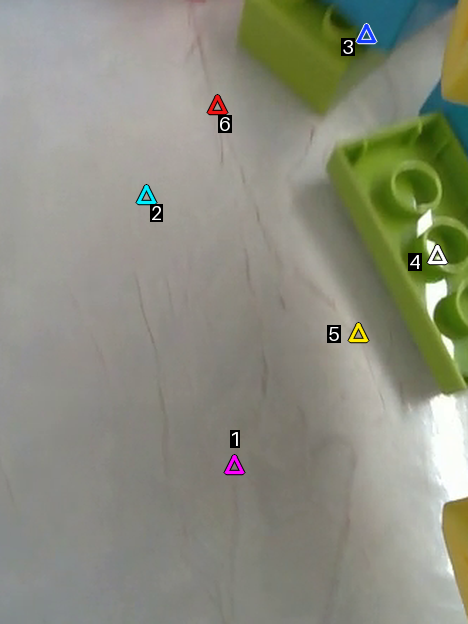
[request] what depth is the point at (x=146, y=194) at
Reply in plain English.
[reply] The point at (x=146, y=194) appears at a camera distance of 0.135 meters.
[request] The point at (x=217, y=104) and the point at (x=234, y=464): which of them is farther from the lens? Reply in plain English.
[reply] Measured from the camera, the farther of the point at (x=217, y=104) and the point at (x=234, y=464) is the point at (x=217, y=104).
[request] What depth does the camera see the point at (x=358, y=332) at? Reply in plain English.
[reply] Along the camera's viewing axis, the point at (x=358, y=332) is 0.132 meters out.
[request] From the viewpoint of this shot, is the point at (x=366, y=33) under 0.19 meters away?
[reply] Yep
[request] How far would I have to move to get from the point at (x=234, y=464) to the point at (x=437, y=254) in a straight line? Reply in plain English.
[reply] In the real scene, the point at (x=234, y=464) and the point at (x=437, y=254) are separated by 0.067 meters, point to point.
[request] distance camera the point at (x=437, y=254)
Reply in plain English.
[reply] Measured from the camera, the point at (x=437, y=254) is 0.128 meters away.
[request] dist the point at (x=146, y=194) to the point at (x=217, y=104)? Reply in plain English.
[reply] Between the point at (x=146, y=194) and the point at (x=217, y=104), the distance is 0.032 meters.
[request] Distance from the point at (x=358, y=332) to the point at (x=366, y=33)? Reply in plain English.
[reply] The distance from the point at (x=366, y=33) to the point at (x=358, y=332) is 0.070 meters.
